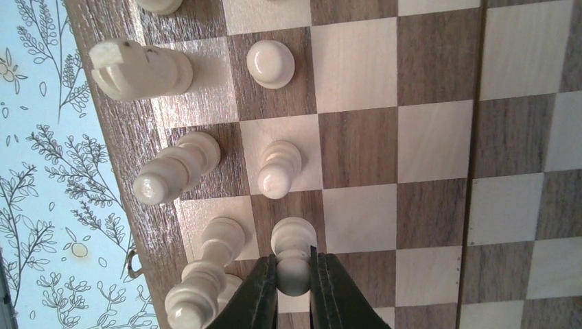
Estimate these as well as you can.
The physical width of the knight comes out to 15 mm.
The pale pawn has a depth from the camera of 95 mm.
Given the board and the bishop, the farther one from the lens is the board.
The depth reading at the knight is 80 mm.
